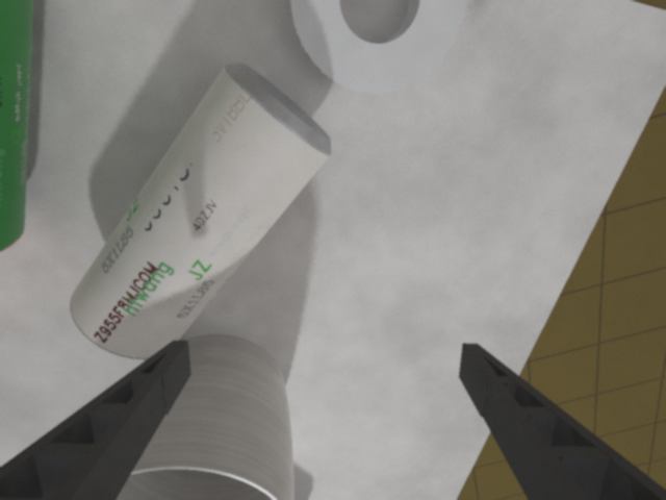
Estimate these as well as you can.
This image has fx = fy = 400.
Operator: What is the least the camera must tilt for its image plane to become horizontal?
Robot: roughly 26 degrees
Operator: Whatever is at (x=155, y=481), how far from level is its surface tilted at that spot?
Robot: roughly 86 degrees
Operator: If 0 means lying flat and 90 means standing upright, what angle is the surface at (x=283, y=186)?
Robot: roughly 40 degrees
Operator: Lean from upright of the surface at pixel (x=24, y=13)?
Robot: roughly 10 degrees
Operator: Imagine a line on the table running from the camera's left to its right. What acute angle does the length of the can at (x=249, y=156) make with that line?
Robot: roughly 50 degrees
